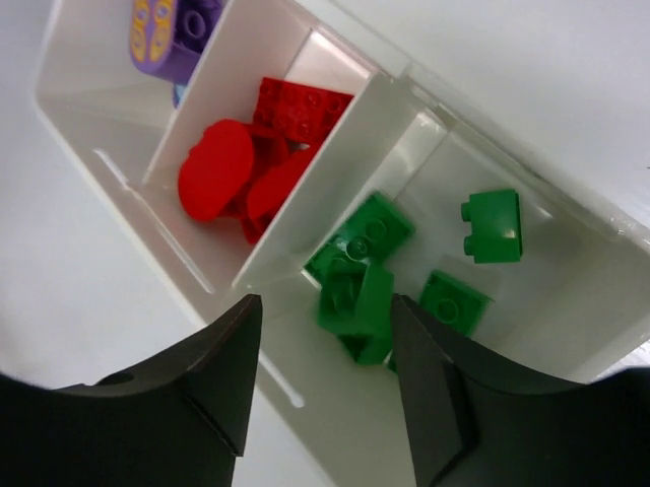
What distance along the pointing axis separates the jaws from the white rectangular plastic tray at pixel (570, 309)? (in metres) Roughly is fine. It's 0.02 metres.
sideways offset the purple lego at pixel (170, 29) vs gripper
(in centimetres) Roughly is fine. Best guess: 8 centimetres to the left.
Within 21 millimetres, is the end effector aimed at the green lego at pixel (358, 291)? No
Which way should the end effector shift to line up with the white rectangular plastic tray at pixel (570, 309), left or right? right
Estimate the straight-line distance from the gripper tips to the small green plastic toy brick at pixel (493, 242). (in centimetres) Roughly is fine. Roughly 8 centimetres.
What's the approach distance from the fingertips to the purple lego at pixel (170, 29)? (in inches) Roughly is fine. 6 inches forward.
